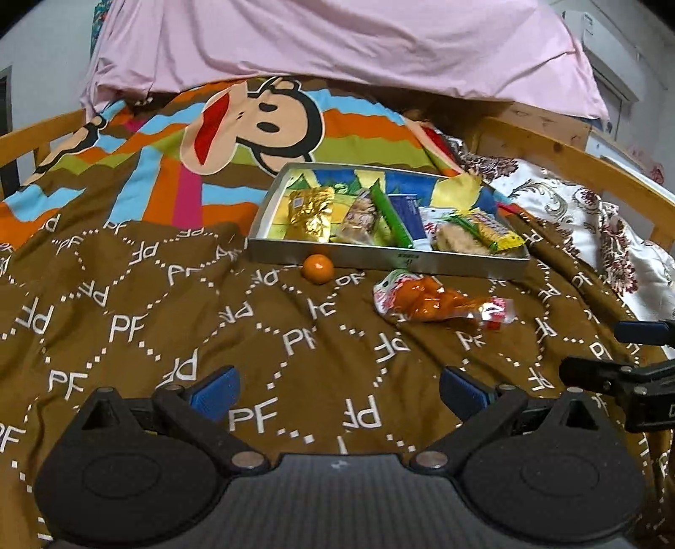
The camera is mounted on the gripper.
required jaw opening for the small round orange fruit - 1.4 in.
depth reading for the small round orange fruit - 12.8 in.
